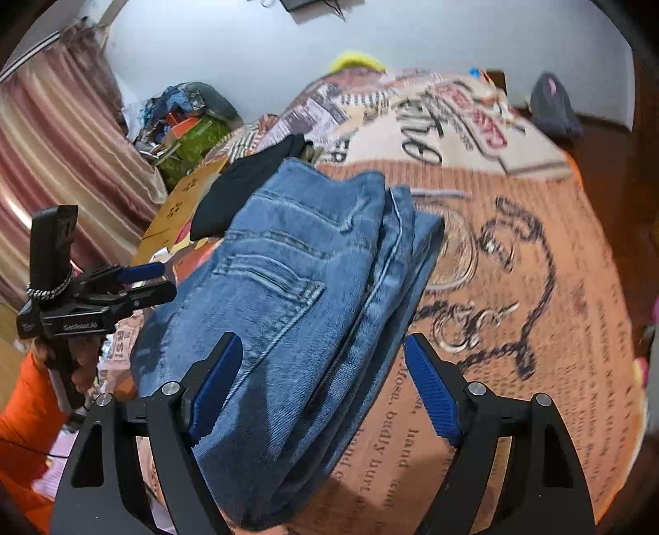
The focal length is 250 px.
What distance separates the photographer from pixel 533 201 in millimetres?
226

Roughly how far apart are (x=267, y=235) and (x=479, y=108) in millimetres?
423

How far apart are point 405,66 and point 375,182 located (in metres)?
1.441

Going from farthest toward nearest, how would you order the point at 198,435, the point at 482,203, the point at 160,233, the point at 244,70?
the point at 244,70 → the point at 160,233 → the point at 482,203 → the point at 198,435

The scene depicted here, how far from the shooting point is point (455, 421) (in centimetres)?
5.8

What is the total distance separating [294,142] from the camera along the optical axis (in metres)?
0.452

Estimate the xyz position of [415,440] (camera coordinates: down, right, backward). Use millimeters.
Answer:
(112, 62, -135)

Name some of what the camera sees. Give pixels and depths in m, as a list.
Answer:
- folded jeans (288, 296): 0.171 m
- printed bedspread (515, 329): 0.166 m

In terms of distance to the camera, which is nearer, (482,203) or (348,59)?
(482,203)

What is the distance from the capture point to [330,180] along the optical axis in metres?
0.253

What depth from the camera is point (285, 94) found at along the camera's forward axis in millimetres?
1360

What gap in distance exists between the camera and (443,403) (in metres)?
0.068

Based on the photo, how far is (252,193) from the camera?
404 mm

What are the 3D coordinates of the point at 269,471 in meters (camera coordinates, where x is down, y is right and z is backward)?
(0.111, -0.030, -0.108)

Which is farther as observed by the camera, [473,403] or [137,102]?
[137,102]

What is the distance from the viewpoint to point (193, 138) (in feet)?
4.422

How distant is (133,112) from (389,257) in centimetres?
228.6

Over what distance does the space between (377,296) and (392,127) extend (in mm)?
319
